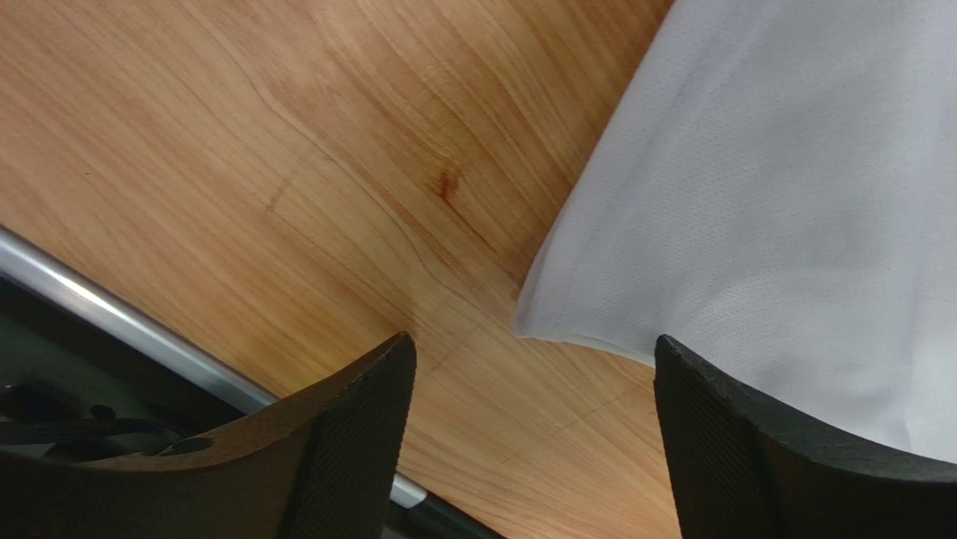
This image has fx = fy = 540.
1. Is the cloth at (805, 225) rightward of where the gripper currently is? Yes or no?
Yes.
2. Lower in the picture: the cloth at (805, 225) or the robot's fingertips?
The robot's fingertips are lower in the picture.
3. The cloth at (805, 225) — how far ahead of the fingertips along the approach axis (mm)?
Around 22 mm to go.
